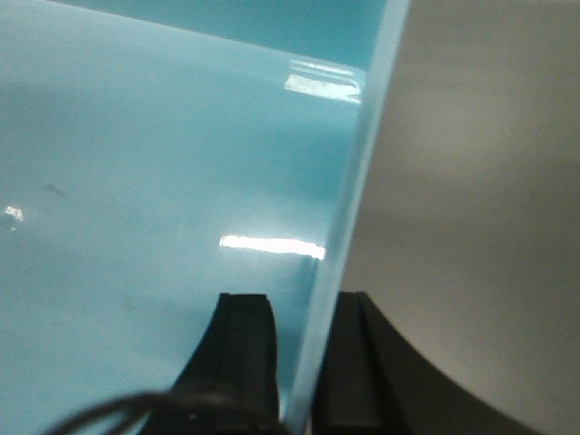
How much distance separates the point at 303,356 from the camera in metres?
0.089

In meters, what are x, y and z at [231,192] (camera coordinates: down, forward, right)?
(-0.005, 0.205, -0.027)

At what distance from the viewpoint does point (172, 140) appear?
20.3 cm

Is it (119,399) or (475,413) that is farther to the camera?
(119,399)

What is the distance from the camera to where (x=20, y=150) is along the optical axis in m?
0.206

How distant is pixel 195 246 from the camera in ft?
0.662

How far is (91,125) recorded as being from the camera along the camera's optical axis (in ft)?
0.675

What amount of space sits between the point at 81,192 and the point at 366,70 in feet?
0.469

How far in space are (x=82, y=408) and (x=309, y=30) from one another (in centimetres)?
19.6

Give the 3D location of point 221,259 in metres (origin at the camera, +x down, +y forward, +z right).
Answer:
(0.026, 0.202, -0.031)

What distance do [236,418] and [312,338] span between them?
0.023 meters

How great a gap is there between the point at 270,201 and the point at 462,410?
0.482 feet

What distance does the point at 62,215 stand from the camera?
201mm

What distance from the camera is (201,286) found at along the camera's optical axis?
0.673 ft

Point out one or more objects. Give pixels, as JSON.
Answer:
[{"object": "light-blue bin", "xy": [137, 180]}]

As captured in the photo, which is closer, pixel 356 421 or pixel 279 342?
pixel 356 421

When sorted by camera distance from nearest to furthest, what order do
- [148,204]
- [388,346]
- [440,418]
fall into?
1. [440,418]
2. [388,346]
3. [148,204]

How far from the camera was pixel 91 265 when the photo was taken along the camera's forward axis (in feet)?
0.660
